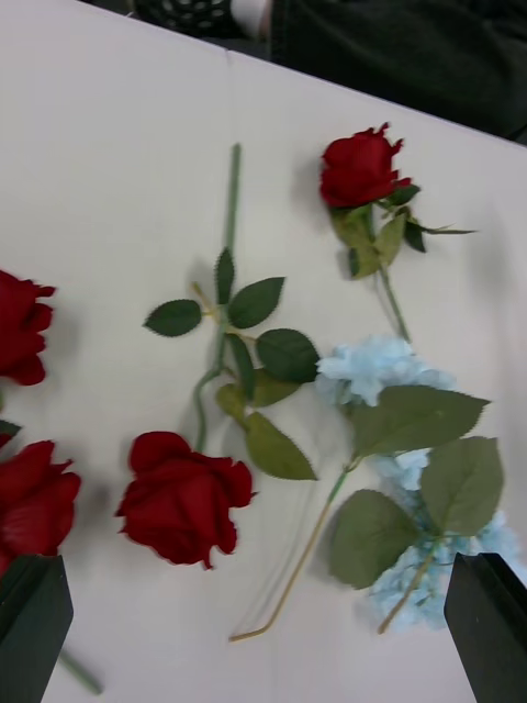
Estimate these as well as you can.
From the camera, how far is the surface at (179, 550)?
Looks like 0.278 metres.

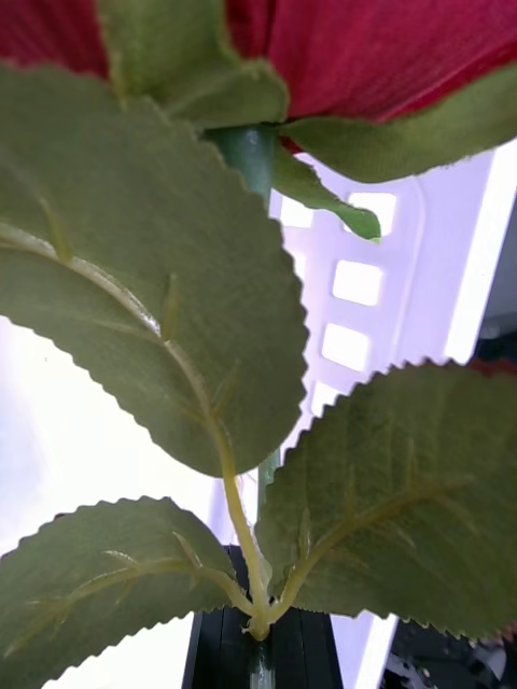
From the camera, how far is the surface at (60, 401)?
Looks like 0.172 metres.

